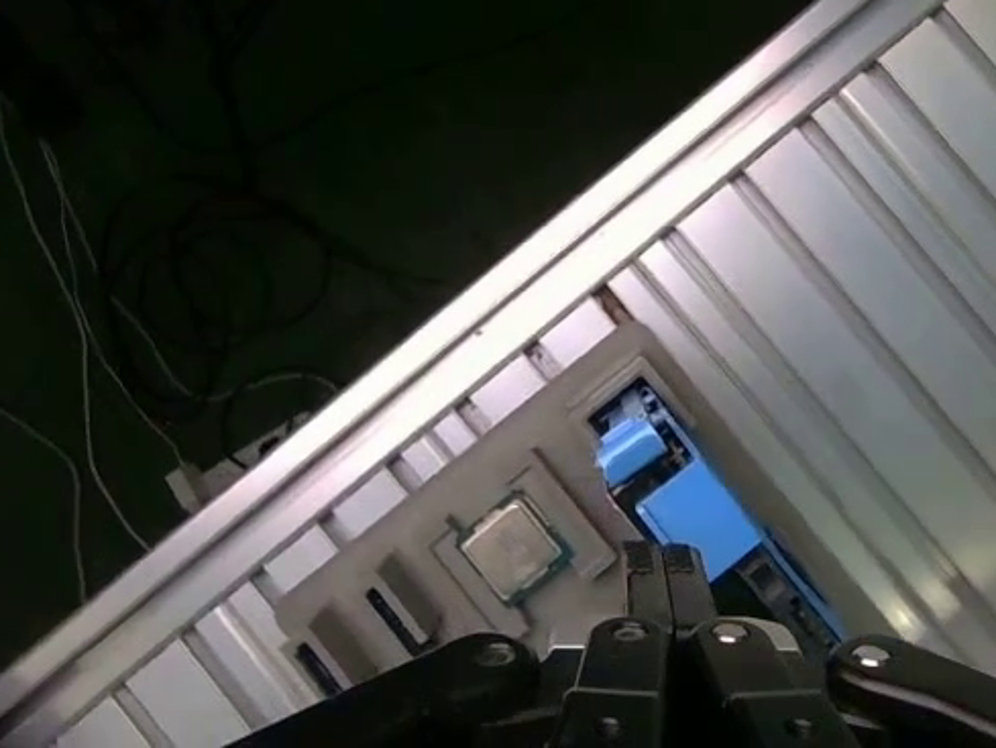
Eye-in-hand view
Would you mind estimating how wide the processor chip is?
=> 0.034 metres
